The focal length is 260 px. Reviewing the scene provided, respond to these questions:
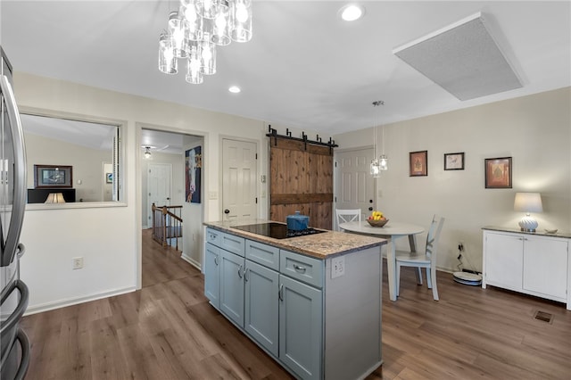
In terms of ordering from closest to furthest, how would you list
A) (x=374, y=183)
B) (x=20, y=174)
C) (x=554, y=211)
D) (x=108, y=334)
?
1. (x=20, y=174)
2. (x=108, y=334)
3. (x=554, y=211)
4. (x=374, y=183)

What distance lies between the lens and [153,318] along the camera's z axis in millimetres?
2521

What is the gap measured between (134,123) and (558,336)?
475 cm

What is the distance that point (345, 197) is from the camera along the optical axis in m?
5.34

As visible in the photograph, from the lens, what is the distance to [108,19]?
1784 mm

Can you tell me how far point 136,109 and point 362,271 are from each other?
3172mm

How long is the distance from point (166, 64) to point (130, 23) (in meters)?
0.52

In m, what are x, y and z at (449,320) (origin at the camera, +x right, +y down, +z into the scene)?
(1.55, 1.24, 2.46)

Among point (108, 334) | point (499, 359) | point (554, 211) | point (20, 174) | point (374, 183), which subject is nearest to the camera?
point (20, 174)

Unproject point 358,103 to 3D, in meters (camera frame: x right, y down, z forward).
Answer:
(1.00, -1.18, 3.54)

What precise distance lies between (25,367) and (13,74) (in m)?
2.87

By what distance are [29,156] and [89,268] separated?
7.87ft

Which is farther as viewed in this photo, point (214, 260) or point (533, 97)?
point (533, 97)

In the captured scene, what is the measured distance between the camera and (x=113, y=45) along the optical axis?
2098 mm

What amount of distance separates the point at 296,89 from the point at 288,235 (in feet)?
6.11

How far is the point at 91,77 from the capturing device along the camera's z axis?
8.78 feet

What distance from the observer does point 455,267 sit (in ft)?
12.4

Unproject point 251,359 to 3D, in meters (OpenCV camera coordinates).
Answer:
(-0.26, 1.26, 1.93)

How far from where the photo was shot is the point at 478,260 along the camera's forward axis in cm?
356

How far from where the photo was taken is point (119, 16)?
1755mm

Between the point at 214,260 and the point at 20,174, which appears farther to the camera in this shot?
the point at 214,260

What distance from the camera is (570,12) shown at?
1711mm
